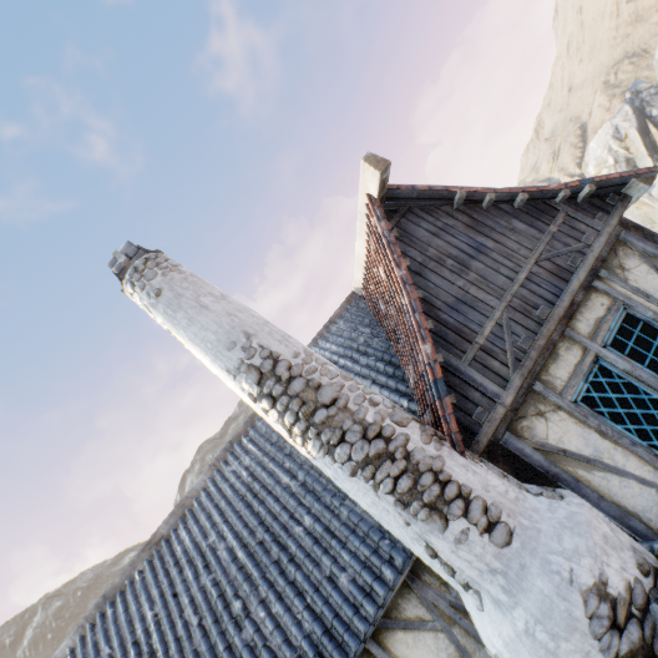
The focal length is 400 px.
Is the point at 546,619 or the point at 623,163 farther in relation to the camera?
the point at 623,163

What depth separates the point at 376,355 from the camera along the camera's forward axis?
266 inches

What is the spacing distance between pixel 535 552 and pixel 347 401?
83.8 inches

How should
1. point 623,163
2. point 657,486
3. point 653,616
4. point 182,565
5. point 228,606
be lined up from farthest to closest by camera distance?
point 623,163
point 182,565
point 228,606
point 657,486
point 653,616

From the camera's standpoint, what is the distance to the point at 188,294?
15.8ft

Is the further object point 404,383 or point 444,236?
point 404,383

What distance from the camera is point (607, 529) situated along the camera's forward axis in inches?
144

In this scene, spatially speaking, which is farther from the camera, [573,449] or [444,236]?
[444,236]

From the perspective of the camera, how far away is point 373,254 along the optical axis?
6.17m

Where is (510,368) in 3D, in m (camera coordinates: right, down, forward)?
(2.14, 0.46, 4.69)

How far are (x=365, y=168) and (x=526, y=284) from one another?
2.54 metres

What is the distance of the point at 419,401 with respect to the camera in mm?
5353

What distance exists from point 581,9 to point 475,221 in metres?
73.1

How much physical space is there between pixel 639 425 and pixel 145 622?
7022 mm

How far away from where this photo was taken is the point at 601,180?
17.2ft

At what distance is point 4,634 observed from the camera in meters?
79.8

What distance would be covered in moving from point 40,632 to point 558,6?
485ft

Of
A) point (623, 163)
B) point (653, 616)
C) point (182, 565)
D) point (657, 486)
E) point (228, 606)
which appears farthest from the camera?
point (623, 163)

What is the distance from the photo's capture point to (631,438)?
454 centimetres

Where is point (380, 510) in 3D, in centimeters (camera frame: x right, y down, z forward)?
(51, 179, 399)

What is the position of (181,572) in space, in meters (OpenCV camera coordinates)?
(-2.19, 3.60, 6.03)

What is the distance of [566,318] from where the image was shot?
5031 mm

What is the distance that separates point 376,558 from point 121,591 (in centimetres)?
453
